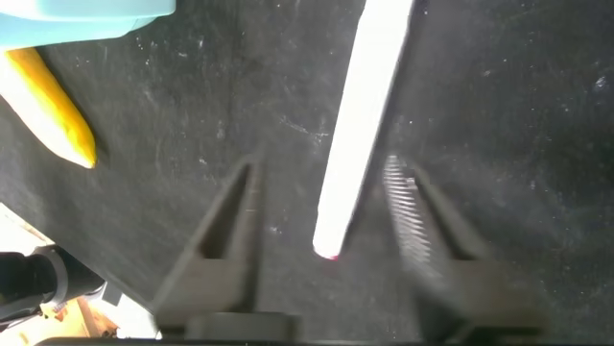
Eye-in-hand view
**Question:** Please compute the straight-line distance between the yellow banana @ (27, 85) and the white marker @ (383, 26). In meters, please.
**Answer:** The actual distance between the yellow banana @ (27, 85) and the white marker @ (383, 26) is close to 0.26 metres.

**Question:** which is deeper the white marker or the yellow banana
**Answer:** As for the white marker and the yellow banana, the farther away is the yellow banana.

